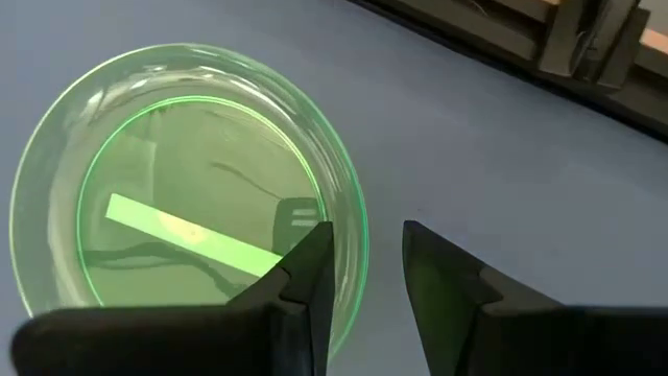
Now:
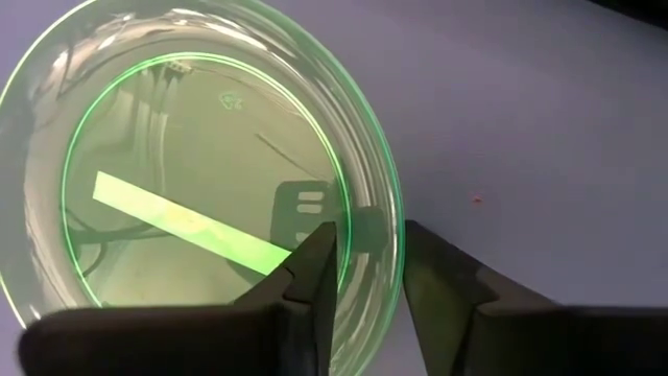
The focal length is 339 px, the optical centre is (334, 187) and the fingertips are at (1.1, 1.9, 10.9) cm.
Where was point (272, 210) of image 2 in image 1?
[273, 223]
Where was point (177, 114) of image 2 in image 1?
[185, 144]
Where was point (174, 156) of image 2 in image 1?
[179, 180]
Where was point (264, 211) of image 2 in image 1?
[265, 224]
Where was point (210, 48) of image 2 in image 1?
[218, 93]
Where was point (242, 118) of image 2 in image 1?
[238, 148]
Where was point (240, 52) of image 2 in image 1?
[240, 97]
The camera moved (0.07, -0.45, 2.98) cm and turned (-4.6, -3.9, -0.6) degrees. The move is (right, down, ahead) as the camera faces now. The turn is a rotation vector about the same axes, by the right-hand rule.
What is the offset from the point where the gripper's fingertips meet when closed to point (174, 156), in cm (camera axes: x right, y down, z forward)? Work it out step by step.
Same point in image 1: (179, 180)
Lens distortion: small
Corrected for the turn = (179, 180) rotated by (4.6, 3.9, 0.6) degrees = (206, 152)
Disparity in x = 206 − 174 = 32 px
Pixels from centre = 206 − 334 = -128 px
Depth = (focal length × move right − pixels from centre × move ahead) / disparity = (339 × 0.07 − (-128) × 2.98) / 32 = (23.73 − (-381.44)) / 32 = 405.17 / 32 = 12.7 cm
Right of the camera = (x − centre x) × depth / focal length = (174 − 334) × 12.7 / 339 = -6.0 cm
Down from the camera = (y − centre y) × depth / focal length = (156 − 187) × 12.7 / 339 = -1.2 cm
Offset = (right, down, depth) − fingertips = (-6.0, -1.2, 12.7) − (1.1, 1.9, 10.9) = (-7.1, -3.1, 1.8) cm
Between the fingers? no
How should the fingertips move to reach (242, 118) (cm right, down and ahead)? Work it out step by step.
Same point in image 1: (238, 148)
Lens distortion: small
Corrected for the turn = (238, 148) rotated by (4.6, 3.9, 0.6) degrees = (262, 120)
Disparity in x = 262 − 242 = 20 px
Pixels from centre = 262 − 334 = -72 px
Depth = (focal length × move right − pixels from centre × move ahead) / disparity = (339 × 0.07 − (-72) × 2.98) / 20 = (23.73 − (-214.56)) / 20 = 238.29 / 20 = 11.9 cm
Right of the camera = (x − centre x) × depth / focal length = (242 − 334) × 11.9 / 339 = -3.2 cm
Down from the camera = (y − centre y) × depth / focal length = (118 − 187) × 11.9 / 339 = -2.4 cm
Offset = (right, down, depth) − fingertips = (-3.2, -2.4, 11.9) − (1.1, 1.9, 10.9) = (-4.3, -4.3, 1.0) cm
Between the fingers? no
